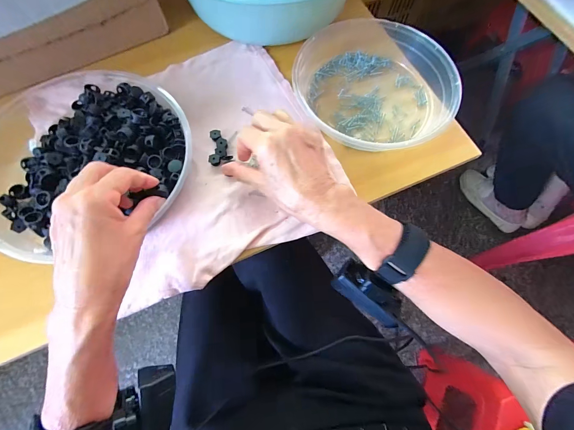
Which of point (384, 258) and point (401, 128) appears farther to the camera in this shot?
point (401, 128)

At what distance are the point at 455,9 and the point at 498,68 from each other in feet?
0.76

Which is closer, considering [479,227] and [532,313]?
[532,313]

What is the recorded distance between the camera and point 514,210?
2.588ft

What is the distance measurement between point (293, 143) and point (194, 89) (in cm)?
20.4

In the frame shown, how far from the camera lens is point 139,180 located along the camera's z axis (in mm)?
256

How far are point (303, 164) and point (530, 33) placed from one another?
81.5 centimetres

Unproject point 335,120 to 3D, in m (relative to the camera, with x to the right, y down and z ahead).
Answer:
(0.065, -0.124, 0.357)

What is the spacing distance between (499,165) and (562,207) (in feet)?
0.64

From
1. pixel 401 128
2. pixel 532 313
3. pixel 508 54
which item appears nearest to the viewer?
pixel 532 313

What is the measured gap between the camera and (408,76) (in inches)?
15.04

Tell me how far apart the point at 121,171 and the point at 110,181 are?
15 millimetres

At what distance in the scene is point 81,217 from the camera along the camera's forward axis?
20.3cm

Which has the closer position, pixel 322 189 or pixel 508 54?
pixel 322 189

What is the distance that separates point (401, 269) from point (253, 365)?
0.26 m

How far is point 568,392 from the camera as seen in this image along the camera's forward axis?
0.602 feet

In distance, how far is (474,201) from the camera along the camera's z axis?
2.931 ft

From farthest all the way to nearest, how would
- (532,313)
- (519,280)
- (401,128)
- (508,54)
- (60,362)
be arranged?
(519,280)
(508,54)
(401,128)
(532,313)
(60,362)

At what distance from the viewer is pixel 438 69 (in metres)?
0.35

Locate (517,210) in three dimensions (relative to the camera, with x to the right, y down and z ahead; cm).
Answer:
(67.0, -1.4, 78.5)

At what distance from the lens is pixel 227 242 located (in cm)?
30.1

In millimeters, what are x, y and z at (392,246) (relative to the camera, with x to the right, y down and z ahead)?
(95, 29, 242)

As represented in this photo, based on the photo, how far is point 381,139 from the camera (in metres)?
0.35
